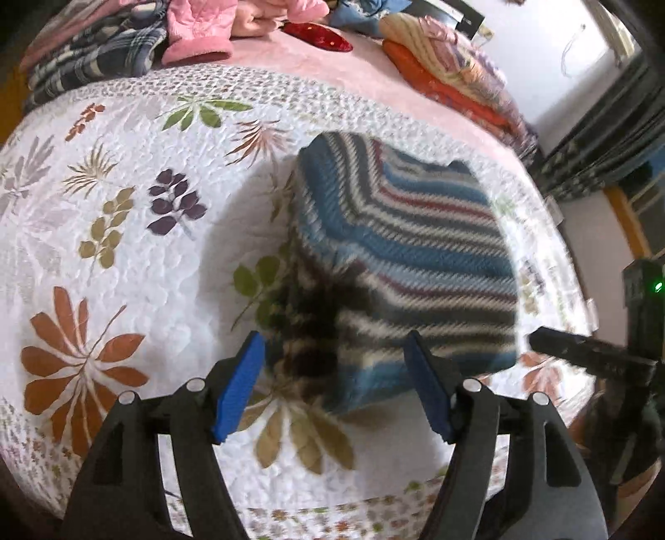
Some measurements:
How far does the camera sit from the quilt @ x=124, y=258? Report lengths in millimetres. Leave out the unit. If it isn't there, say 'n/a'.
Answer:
174
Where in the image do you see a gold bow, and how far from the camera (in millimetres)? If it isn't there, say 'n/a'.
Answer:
n/a
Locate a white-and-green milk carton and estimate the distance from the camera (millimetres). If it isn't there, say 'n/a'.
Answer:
n/a
